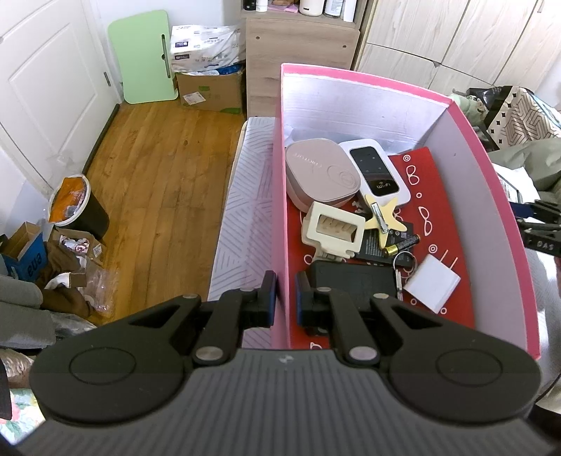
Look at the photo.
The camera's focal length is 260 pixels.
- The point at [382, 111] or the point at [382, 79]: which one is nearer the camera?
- The point at [382, 79] is closest.
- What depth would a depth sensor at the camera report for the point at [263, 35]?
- Around 85.4 centimetres.
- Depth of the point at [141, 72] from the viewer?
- I'd say 120.1 centimetres.
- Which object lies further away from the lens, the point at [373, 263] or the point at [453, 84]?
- The point at [453, 84], I'd say.
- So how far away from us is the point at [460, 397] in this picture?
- Around 3.5 centimetres.
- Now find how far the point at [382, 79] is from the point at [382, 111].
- It comes to 4.3 centimetres.
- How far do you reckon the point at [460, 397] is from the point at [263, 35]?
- 112.3 centimetres or so.
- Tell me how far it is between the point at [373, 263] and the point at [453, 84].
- 122.5 centimetres
